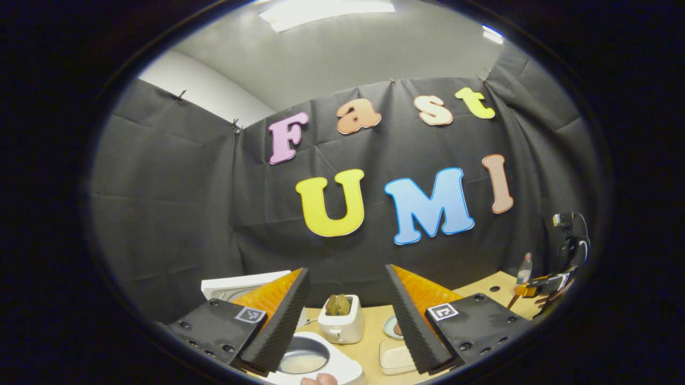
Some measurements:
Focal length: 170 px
From the camera, how far is point (x=324, y=224)? Answer in a sentence.
Answer:
It's 774 mm away.
Camera-to-point (x=271, y=190) range? Answer in a sentence.
Answer:
The camera is 886 mm from point (x=271, y=190).
Between point (x=452, y=88) and point (x=256, y=270), what's the distance? Answer in a sentence.
Answer:
It comes to 1698 mm.
If I'm looking through this camera, how far away is point (x=452, y=88)? Answer in a sentence.
Answer:
Its depth is about 670 mm.
